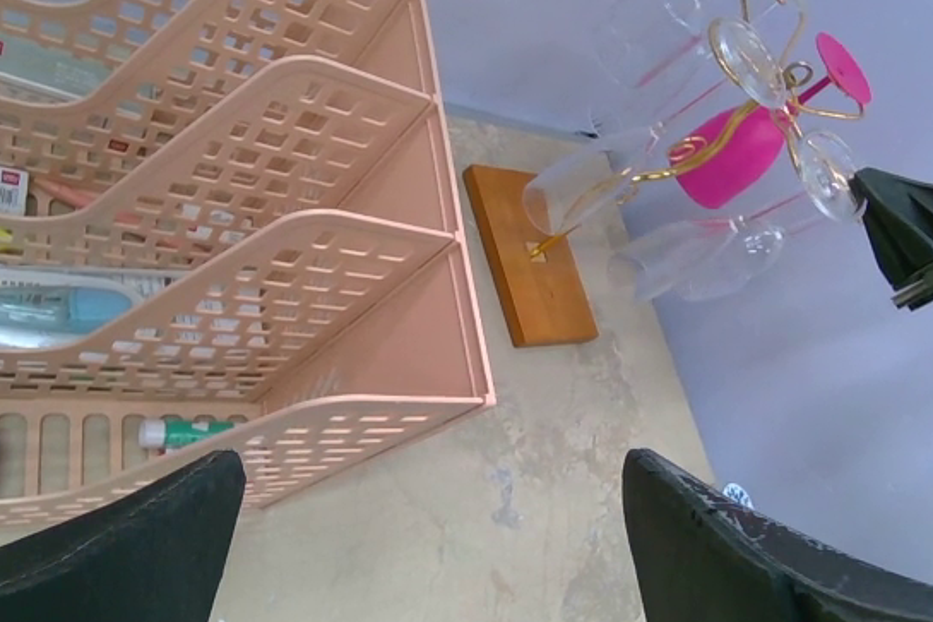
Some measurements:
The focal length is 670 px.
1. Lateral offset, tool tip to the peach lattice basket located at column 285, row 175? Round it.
Something like 9 centimeters to the left.
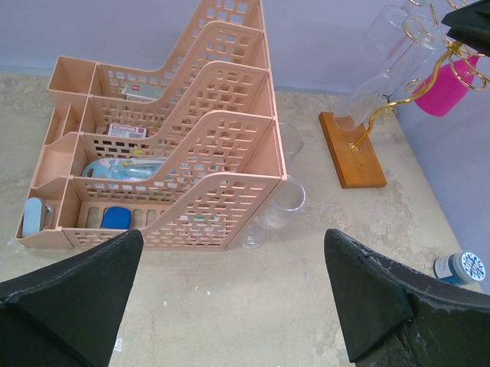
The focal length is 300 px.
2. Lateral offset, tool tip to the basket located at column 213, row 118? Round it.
Something like 3 centimeters to the left.
